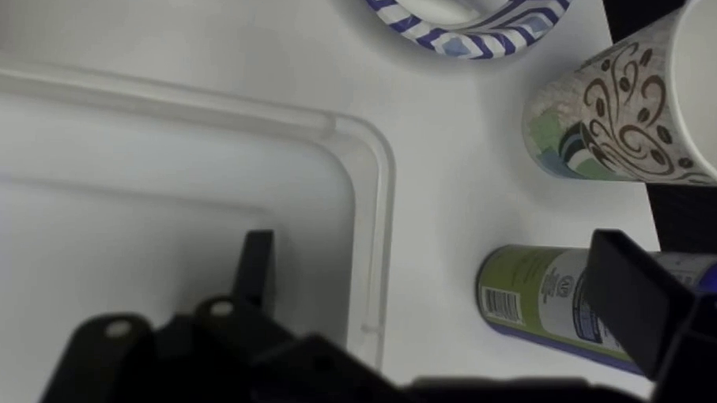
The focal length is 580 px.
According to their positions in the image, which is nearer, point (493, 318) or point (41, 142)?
point (41, 142)

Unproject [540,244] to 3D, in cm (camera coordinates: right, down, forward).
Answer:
(10.6, 2.5, 34.7)

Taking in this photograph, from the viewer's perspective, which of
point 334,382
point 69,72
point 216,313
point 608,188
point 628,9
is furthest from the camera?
point 628,9

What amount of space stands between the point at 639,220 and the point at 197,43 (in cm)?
28.5

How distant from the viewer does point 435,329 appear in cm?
32.2

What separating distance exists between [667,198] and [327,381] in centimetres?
157.8

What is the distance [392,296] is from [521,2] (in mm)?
177

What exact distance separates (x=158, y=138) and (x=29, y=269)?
48mm

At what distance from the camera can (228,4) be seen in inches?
11.35

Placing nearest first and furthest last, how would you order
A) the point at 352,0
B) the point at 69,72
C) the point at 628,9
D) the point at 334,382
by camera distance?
the point at 334,382 → the point at 69,72 → the point at 352,0 → the point at 628,9

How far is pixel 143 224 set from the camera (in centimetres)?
15.5

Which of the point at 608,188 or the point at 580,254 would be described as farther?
the point at 608,188

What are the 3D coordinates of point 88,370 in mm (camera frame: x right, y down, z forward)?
(-45, 28, 95)

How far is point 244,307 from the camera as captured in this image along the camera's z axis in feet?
0.379

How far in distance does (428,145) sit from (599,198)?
118 mm

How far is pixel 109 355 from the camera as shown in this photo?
9.8cm

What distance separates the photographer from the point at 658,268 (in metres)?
0.137

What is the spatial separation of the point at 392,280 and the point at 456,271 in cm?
3.9

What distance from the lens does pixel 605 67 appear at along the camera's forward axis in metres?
0.280

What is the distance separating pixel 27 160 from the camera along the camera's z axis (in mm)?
148

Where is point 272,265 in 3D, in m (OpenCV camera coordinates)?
(-0.022, 0.016, 0.149)

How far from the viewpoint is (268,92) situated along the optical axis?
29.3 cm

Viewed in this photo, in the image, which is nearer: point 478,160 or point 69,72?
point 69,72
